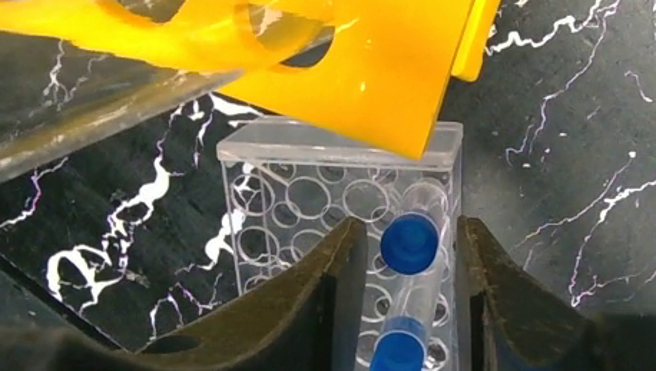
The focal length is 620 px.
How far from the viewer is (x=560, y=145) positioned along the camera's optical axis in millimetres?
205

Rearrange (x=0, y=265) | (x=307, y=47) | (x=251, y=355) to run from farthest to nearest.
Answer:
1. (x=0, y=265)
2. (x=307, y=47)
3. (x=251, y=355)

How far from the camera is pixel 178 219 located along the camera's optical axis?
26.4 cm

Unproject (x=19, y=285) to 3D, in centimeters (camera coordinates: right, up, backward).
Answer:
(-13.4, -4.4, -30.5)

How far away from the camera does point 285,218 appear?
222 mm

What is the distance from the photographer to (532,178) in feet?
0.698

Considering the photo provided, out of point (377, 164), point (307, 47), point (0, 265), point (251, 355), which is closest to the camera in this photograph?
point (251, 355)

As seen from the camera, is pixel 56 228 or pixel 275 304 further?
pixel 56 228

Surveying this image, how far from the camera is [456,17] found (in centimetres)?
11.4

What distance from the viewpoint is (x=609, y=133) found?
0.198 metres

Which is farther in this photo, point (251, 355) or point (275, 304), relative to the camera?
point (275, 304)

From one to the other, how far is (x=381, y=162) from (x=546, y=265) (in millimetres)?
78

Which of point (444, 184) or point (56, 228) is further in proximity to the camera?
point (56, 228)

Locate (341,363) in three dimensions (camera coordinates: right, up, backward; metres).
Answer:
(0.003, -0.034, -0.120)

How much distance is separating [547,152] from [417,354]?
93 millimetres

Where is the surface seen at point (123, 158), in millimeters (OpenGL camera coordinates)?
(-78, 11, -261)

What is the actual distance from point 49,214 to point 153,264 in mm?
48

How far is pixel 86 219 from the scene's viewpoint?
0.278 meters

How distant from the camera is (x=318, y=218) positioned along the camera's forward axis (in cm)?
21.4

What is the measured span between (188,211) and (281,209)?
0.181 feet

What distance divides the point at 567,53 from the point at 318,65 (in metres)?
0.106

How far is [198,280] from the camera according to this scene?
0.897ft
